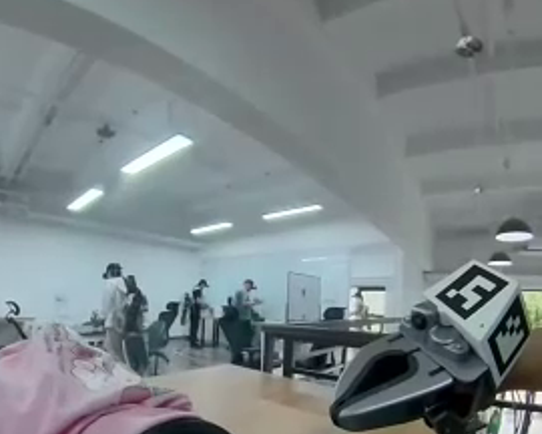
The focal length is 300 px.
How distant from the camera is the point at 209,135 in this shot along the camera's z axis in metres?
4.358

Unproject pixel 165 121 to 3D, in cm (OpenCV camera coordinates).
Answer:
(-134.6, -132.4, 400.3)

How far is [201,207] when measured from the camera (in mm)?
6245

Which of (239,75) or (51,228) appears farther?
(51,228)

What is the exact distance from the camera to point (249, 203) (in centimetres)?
617.6

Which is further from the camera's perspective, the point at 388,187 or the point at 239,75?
the point at 388,187

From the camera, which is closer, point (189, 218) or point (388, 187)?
point (388, 187)

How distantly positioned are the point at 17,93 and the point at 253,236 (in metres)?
4.600

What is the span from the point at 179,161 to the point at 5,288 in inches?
152.97

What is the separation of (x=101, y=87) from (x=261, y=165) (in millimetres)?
2811

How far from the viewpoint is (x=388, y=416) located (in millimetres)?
196

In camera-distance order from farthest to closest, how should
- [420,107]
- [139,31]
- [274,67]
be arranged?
[420,107]
[274,67]
[139,31]

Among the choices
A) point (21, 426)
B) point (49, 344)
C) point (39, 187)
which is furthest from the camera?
point (39, 187)

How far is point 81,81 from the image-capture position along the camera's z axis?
300.1 centimetres

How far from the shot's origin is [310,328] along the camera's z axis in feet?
5.404

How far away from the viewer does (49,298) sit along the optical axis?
15.117 feet

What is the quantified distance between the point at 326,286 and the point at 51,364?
5.787 metres

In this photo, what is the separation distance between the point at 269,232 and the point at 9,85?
4877 millimetres

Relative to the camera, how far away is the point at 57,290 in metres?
4.775

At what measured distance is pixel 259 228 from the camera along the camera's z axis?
6.209 m

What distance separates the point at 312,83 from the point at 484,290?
2.430 metres

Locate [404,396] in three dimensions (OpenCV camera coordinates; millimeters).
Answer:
(106, 126, 198)

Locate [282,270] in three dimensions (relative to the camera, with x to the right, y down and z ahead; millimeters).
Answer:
(225, 999, 5822)
